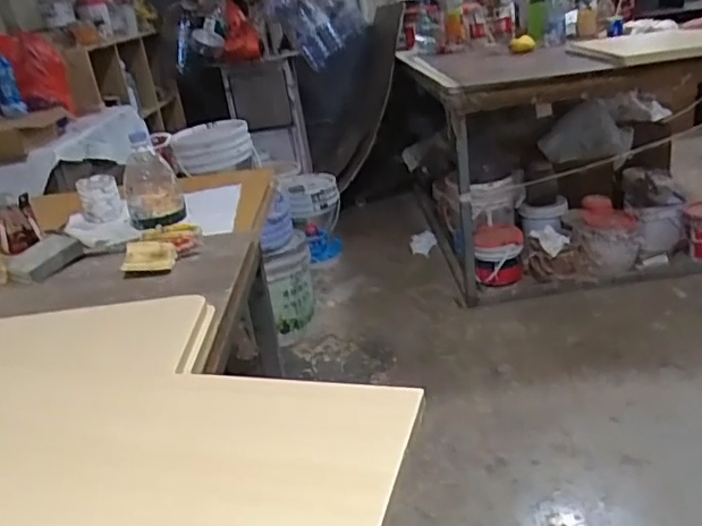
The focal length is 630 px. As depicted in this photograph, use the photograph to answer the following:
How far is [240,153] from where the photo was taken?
2265 mm

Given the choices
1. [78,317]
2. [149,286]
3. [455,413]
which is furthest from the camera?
[455,413]

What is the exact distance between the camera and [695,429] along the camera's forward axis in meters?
1.627

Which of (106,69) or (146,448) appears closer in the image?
(146,448)

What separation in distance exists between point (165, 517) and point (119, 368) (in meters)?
0.230

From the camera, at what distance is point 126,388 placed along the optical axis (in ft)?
1.921

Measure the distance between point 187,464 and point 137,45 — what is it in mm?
2486

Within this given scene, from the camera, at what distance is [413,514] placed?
4.971 ft

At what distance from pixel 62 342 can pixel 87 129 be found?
147.1cm

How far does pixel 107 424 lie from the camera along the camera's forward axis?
540mm

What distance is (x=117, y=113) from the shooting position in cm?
215.6

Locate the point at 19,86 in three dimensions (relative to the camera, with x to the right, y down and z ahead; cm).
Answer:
(-92.5, -49.3, 179.5)

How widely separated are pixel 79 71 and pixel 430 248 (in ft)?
5.127

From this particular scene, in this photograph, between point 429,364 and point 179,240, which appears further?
point 429,364

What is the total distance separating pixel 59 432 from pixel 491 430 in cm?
143.2

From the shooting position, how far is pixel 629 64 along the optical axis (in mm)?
2006

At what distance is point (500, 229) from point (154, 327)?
75.64 inches

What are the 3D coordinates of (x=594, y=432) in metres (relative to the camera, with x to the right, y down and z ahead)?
(0.666, 0.463, 1.702)

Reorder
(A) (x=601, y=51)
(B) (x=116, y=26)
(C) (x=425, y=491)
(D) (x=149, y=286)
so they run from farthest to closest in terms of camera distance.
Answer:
1. (B) (x=116, y=26)
2. (A) (x=601, y=51)
3. (C) (x=425, y=491)
4. (D) (x=149, y=286)

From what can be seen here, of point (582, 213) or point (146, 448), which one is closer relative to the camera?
point (146, 448)

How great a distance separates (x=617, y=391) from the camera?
5.972 feet

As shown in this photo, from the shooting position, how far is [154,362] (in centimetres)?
64.3

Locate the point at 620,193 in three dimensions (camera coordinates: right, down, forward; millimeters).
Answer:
(1091, -281, 2516)
